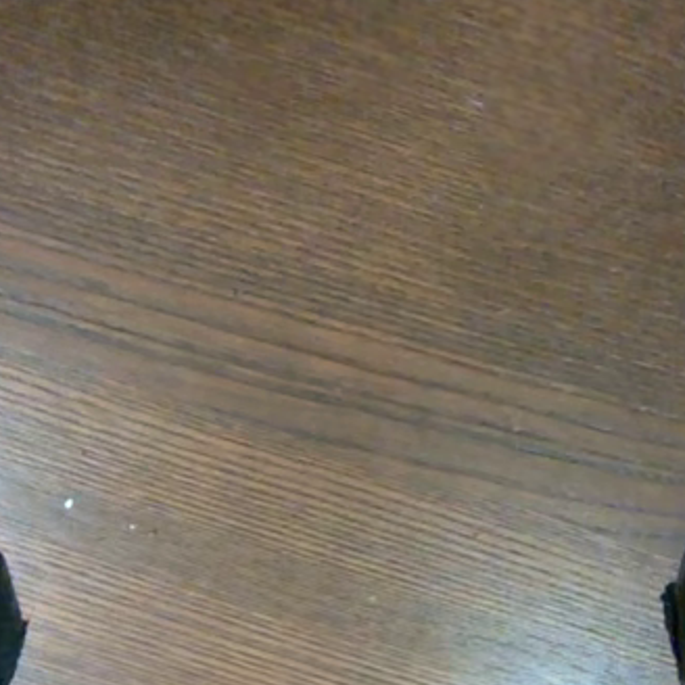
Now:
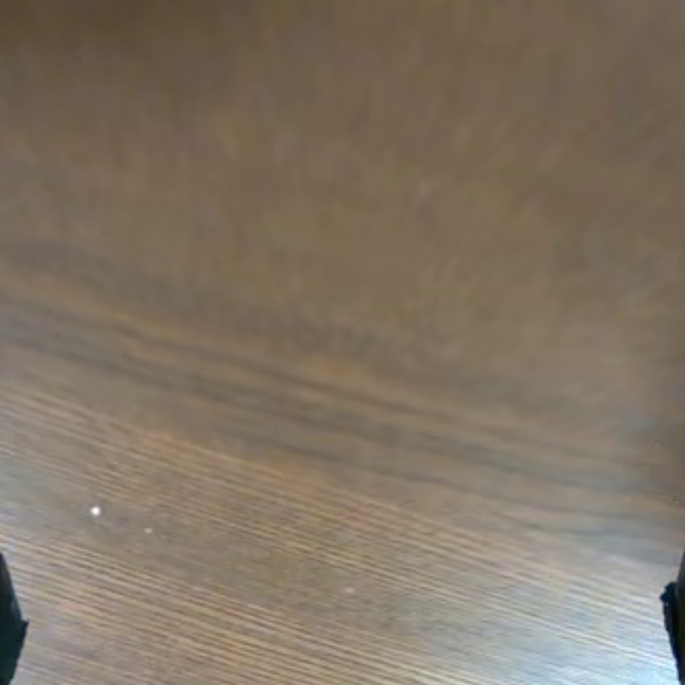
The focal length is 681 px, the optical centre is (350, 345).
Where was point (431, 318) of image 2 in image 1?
[478, 274]
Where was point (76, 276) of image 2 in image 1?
[32, 220]
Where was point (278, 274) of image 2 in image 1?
[284, 217]
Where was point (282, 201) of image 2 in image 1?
[289, 122]
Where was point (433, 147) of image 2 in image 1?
[486, 48]
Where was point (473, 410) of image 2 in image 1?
[527, 389]
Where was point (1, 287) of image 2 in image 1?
out of view
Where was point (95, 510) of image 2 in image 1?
[68, 503]
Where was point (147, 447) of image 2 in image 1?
[127, 430]
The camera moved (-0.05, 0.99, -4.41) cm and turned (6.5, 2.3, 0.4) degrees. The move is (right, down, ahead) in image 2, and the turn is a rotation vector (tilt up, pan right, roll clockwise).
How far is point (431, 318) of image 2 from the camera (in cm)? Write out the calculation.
In image 1: (478, 274)
Lens distortion: small
Without the rotation = (478, 274) rotated by (-6.5, -2.3, -0.4) degrees = (449, 351)
Parallax in y = 351 - 318 = 33 px
Pixels from centre = 351 - 345 = 6 px
Depth = (focal length · move down - pixels from centre · move ahead) / parallax = (681 · 0.99 - 6 · (-4.41)) / 33 = (674.19 - (-26.46)) / 33 = 700.65 / 33 = 21.2 cm
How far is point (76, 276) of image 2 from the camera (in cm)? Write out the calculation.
In image 1: (32, 220)
Lens distortion: small
Without the rotation = (32, 220) rotated by (-6.5, -2.3, -0.4) degrees = (2, 299)
Parallax in x = 2 - 76 = -74 px
Pixels from centre = 2 - 350 = -348 px
Depth = (focal length · move right - pixels from centre · move ahead) / parallax = (681 · (-0.05) - (-348) · (-4.41)) / (-74) = (-34.05 - 1534.68) / (-74) = -1568.73 / (-74) = 21.2 cm
